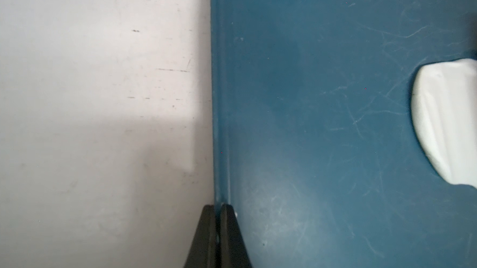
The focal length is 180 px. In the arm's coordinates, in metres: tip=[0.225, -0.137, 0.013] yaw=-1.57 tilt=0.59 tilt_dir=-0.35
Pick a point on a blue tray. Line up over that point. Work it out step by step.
Blue tray: pixel (329, 27)
Spot straight below the gripper: (221, 211)
Gap right in the picture ≈ 0.070 m
Gap up in the picture ≈ 0.101 m
Picture right, in the arm's axes = (cos(yaw), sin(yaw)) = (cos(-1.57), sin(-1.57)) = (0.001, -1.000)
Picture up, in the arm's axes = (-sin(yaw), cos(yaw)) = (1.000, 0.001)
Move = gap right × picture right + gap up × picture up = 0.070 × (0.001, -1.000) + 0.101 × (1.000, 0.001) = (0.101, -0.070) m
Target = tip + move = (0.225, -0.137) + (0.101, -0.070) = (0.326, -0.207) m
Length of the move = √(0.101² + (-0.070)²) = 0.123 m
Already lined up (within 0.02 m)? 0.123 ≥ 0.02, so no
